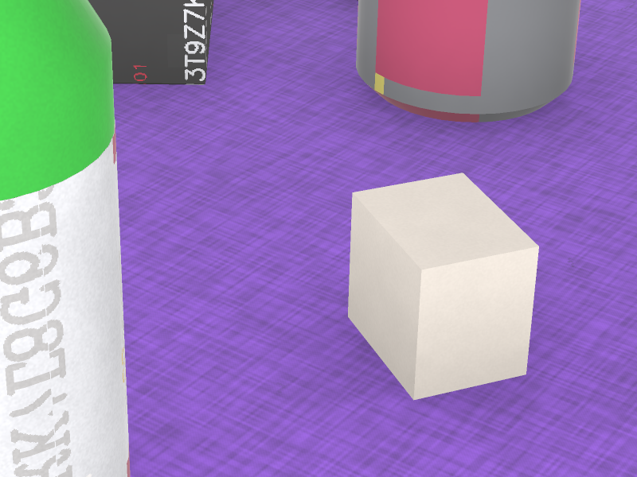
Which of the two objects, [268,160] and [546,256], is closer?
[546,256]

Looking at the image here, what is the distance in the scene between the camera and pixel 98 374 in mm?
341

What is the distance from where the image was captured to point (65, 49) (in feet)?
1.008

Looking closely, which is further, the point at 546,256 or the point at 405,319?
the point at 546,256

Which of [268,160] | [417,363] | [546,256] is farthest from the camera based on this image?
[268,160]

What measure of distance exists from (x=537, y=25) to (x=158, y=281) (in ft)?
0.538

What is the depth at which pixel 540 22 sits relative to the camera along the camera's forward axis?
1.834ft

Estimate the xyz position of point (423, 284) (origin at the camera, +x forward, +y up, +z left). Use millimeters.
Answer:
(417, -11, -26)

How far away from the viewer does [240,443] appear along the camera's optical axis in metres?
0.417

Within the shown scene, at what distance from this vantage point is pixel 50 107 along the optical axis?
30.4 centimetres

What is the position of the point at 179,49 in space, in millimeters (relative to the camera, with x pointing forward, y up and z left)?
(591, 66, 49)

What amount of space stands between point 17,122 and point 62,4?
25 millimetres

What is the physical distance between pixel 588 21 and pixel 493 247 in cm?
25.6

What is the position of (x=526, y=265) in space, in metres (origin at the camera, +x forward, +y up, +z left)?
(0.427, -0.007, -0.053)

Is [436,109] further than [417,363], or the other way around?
[436,109]

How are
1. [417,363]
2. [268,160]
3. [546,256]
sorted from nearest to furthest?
1. [417,363]
2. [546,256]
3. [268,160]

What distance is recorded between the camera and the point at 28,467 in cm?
33.6

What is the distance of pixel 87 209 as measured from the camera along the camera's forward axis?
0.322 meters

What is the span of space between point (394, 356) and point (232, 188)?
0.370 ft

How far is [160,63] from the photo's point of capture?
1.948 feet

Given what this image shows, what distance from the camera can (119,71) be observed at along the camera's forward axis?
595 mm

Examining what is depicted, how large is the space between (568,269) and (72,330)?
0.205m

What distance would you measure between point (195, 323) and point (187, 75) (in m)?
0.156
